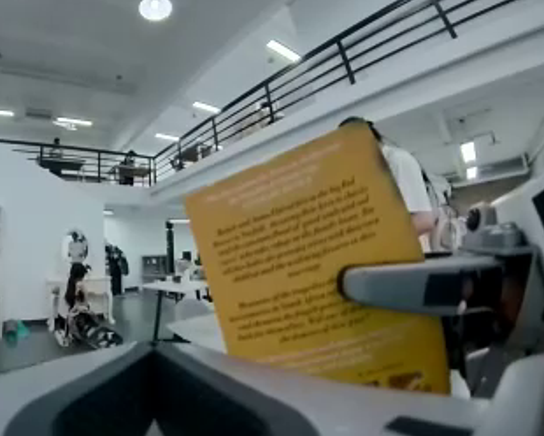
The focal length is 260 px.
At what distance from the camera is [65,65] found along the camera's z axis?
14.871 ft

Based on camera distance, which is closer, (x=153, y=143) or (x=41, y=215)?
(x=41, y=215)

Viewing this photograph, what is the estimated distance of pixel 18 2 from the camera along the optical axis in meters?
2.49

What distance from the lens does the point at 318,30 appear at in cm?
366.2

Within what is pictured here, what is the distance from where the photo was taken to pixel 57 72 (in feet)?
15.10

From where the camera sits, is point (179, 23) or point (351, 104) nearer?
point (351, 104)

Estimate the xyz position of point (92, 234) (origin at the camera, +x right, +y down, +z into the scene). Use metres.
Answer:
(-2.895, 0.298, 3.656)

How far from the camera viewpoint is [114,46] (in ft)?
15.18

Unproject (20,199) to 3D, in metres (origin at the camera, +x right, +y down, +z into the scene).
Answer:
(-3.563, -0.279, 2.654)

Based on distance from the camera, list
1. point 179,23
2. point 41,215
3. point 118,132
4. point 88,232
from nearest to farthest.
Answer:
1. point 41,215
2. point 88,232
3. point 179,23
4. point 118,132

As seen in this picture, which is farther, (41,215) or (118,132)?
(118,132)

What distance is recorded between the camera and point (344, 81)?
11.359 ft

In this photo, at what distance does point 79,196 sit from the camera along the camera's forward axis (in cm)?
352.8

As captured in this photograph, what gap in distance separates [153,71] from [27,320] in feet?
21.07

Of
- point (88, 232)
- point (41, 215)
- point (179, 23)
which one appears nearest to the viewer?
point (41, 215)

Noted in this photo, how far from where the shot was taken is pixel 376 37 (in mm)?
3088

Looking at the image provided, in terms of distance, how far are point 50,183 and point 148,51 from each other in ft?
13.29

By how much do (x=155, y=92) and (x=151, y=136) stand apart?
8.783 feet

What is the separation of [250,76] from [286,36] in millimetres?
1497

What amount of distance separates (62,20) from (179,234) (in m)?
7.59

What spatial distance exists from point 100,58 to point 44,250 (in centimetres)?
488.0

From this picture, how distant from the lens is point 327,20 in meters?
3.56

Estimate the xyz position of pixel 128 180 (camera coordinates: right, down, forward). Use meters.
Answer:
(-3.694, -1.038, 6.266)
